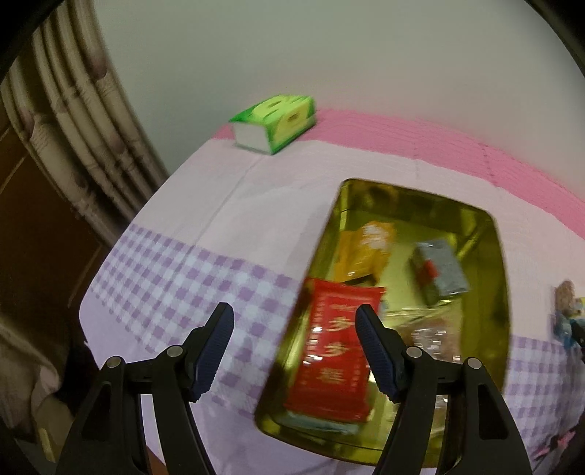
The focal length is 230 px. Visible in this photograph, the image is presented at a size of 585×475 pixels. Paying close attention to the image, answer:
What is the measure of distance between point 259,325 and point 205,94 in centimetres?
61.0

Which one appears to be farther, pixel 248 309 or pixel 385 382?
pixel 248 309

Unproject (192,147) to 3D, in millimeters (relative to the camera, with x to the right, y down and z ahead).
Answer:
(-354, -351, 679)

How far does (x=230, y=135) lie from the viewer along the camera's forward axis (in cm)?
42.1

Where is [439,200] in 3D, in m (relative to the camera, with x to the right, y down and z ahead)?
(0.146, -0.047, 0.189)

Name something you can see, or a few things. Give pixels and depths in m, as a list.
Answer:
- red packet (336, 351): 0.144 m
- tissue pack (278, 121): 0.313 m

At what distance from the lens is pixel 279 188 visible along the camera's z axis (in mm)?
291

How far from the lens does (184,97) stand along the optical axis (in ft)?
1.655

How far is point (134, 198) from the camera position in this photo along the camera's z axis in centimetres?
75.1

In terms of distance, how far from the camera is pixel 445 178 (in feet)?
0.870

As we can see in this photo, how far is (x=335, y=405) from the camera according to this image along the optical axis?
0.124 meters

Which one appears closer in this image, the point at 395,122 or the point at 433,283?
the point at 433,283

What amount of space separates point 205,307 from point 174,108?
0.682 m

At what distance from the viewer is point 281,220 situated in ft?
0.845

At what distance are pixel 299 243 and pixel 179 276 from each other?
14.2cm

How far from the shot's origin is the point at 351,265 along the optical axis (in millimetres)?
188

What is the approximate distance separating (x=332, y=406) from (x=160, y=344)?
0.178m
